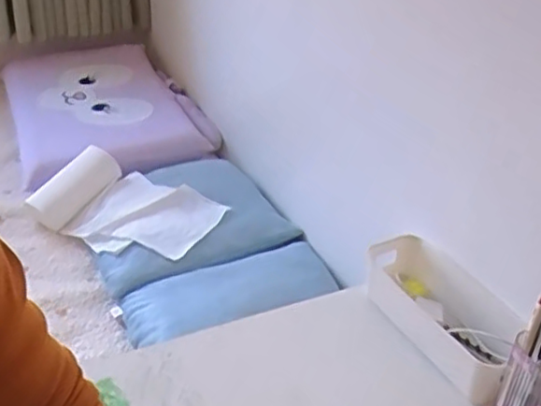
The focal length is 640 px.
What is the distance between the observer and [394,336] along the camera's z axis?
2.786 feet

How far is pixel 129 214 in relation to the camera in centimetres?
135.7

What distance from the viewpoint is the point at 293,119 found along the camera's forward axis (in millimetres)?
1303

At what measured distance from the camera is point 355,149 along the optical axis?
1.094 m

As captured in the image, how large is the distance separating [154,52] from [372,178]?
1361 mm

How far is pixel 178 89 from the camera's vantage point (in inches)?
76.61

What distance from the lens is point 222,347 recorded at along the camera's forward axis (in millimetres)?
847

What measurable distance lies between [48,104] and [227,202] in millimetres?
754

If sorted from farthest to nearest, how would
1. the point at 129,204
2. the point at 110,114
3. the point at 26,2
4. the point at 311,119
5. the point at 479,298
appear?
the point at 26,2
the point at 110,114
the point at 129,204
the point at 311,119
the point at 479,298

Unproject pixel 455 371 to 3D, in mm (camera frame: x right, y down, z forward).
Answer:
(221, 202, 762)

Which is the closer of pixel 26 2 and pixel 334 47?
pixel 334 47

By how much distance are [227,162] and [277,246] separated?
38.9cm

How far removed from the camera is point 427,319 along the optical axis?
2.612ft

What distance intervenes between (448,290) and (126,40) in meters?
1.669

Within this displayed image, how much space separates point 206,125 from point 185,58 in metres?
0.439

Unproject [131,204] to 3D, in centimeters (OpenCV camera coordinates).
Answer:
(-29.8, 0.3, 138.2)

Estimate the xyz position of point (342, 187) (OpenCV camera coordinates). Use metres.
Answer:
(0.133, -0.028, 1.180)

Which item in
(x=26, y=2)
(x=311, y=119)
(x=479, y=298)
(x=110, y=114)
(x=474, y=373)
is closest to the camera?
(x=474, y=373)

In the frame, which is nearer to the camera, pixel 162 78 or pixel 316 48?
pixel 316 48

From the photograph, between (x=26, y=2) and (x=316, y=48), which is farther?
(x=26, y=2)

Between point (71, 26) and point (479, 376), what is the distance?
71.91 inches

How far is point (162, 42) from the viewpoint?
2.174 metres

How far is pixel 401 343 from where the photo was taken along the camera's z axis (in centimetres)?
83.7
